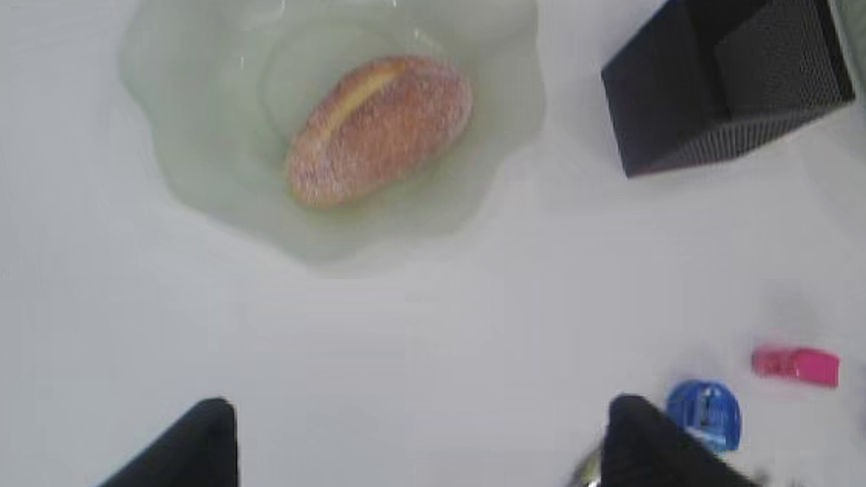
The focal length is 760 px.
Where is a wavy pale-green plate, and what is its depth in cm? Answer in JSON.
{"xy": [207, 54], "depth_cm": 41.8}
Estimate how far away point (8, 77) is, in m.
0.426
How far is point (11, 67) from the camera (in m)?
0.427
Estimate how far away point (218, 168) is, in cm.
41.1
